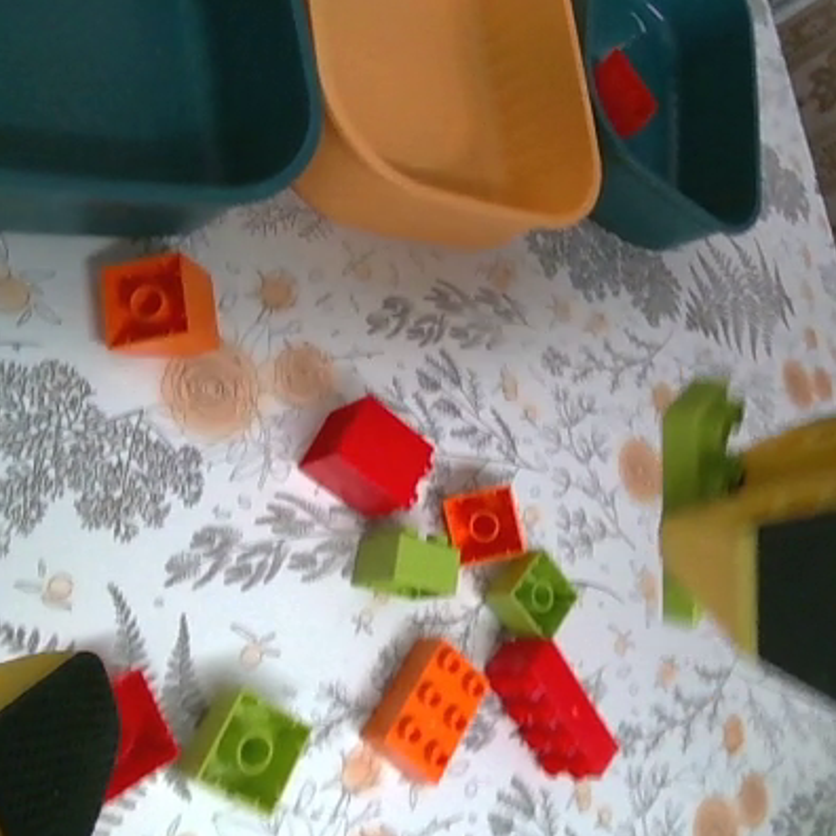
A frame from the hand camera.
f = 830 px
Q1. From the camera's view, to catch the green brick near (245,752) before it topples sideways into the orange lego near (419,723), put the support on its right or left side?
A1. Right

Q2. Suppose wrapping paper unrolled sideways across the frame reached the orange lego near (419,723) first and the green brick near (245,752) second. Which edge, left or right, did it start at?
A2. Right

